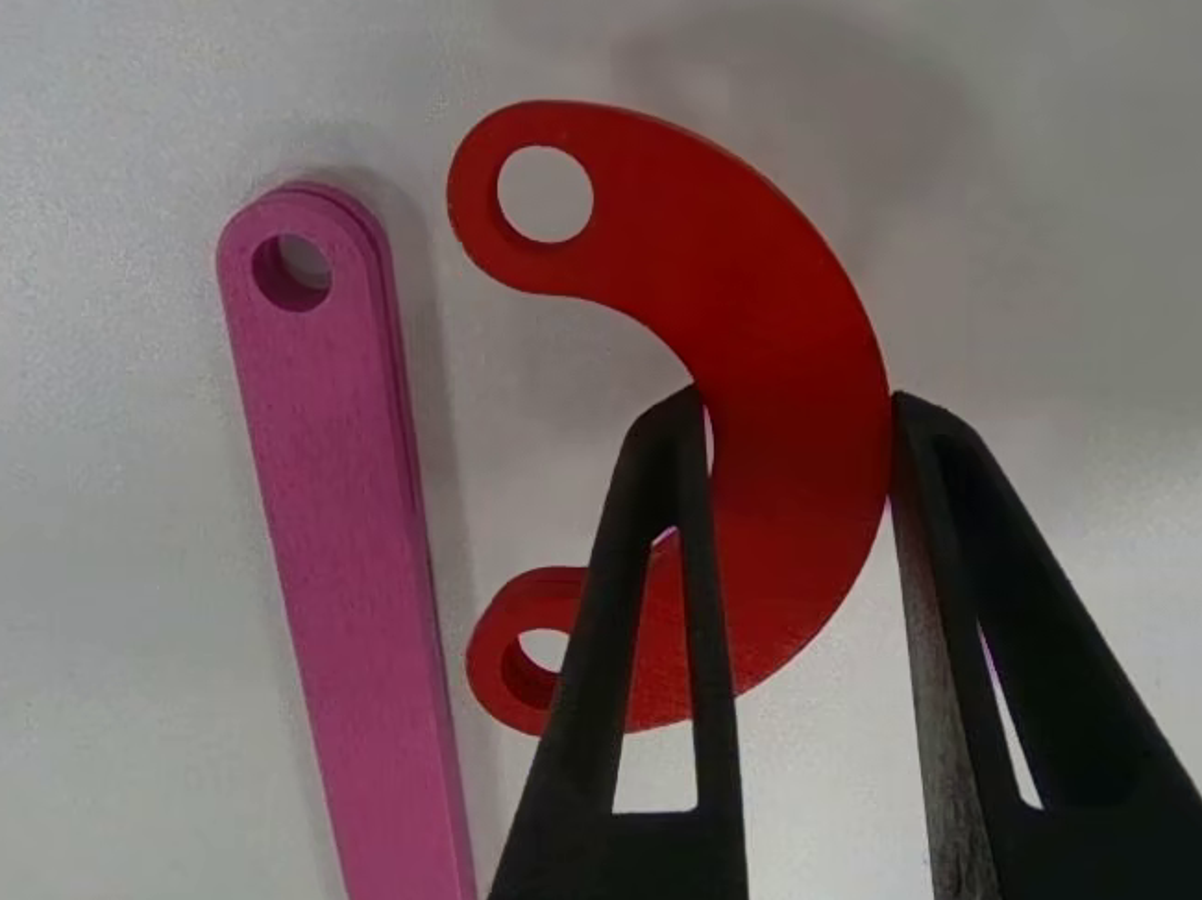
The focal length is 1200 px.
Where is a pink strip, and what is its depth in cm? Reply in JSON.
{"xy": [322, 370], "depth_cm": 14.1}
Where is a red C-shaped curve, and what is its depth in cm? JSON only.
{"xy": [699, 255], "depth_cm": 11.8}
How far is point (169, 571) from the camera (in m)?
0.161
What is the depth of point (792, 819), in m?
0.178
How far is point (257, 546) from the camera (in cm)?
15.9
